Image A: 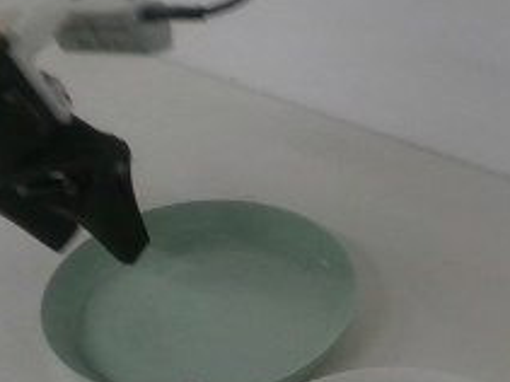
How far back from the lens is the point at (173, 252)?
Roughly 70.0 cm.
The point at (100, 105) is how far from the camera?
Roughly 87.4 cm.
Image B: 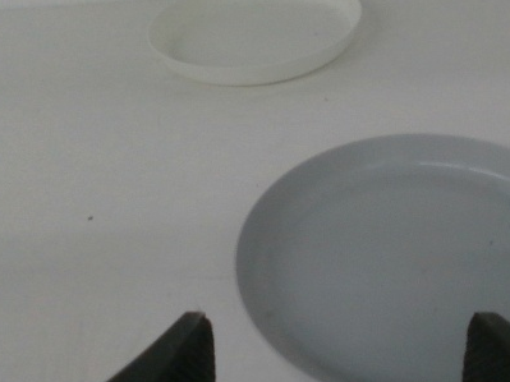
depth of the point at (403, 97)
Roughly 41.2 cm.
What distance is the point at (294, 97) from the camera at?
Roughly 43.3 cm.
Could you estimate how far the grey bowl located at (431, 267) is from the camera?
Roughly 28.2 cm.
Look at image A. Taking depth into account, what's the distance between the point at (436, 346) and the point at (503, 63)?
Roughly 20.9 cm.
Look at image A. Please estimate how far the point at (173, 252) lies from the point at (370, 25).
Roughly 21.5 cm.
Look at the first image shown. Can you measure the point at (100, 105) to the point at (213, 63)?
Roughly 9.7 cm.
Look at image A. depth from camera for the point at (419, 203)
Roughly 72.2 cm.
